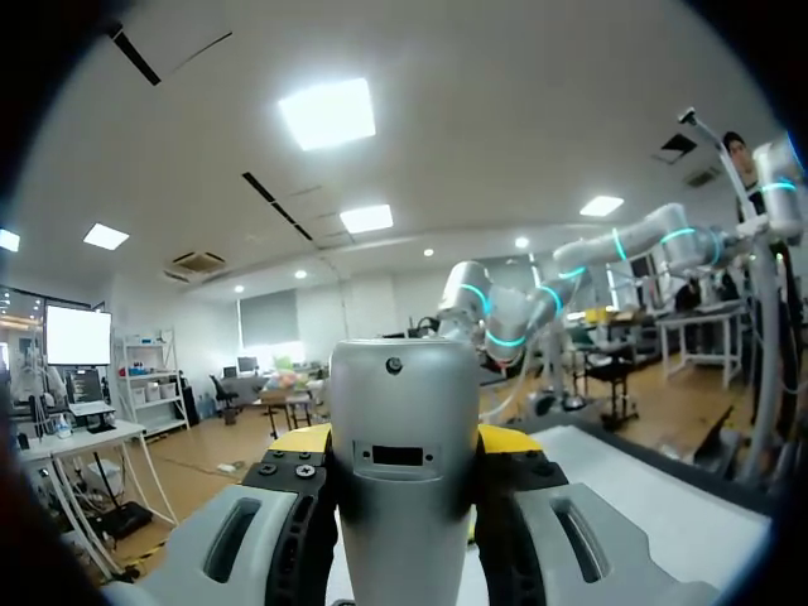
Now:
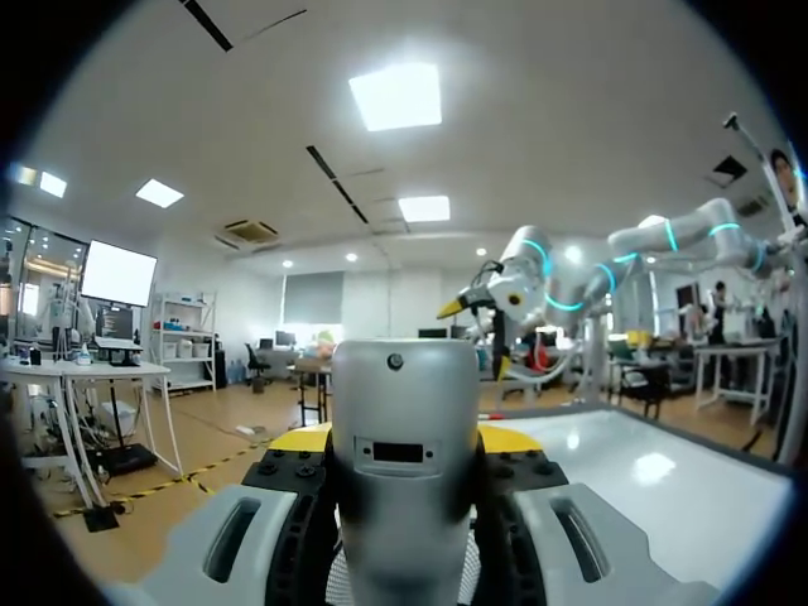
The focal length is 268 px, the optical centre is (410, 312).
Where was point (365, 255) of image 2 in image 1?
[313, 271]
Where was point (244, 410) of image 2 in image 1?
[221, 446]
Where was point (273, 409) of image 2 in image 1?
[248, 440]
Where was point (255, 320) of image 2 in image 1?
[216, 349]
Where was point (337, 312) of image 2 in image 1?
[295, 329]
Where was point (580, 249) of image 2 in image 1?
[527, 237]
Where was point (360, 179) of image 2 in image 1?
[299, 199]
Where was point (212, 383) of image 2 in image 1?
[185, 421]
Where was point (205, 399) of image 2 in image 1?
[181, 440]
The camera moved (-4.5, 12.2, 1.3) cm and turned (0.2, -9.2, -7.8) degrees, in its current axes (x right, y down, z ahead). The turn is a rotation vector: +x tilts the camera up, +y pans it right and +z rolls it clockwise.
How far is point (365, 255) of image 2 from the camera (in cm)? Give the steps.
Same point in image 1: (313, 271)
Lens distortion: small
With the camera's turn undone = (313, 271) rotated by (-0.2, 9.2, 7.8) degrees = (365, 264)
Parallax in y = 264 − 255 = 9 px, too small to triangulate
Estimated depth ≈ 464.9 cm
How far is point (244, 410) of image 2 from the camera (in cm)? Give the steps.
Same point in image 1: (221, 446)
Lens distortion: too large to triangulate
Estimated depth ≈ 276.3 cm
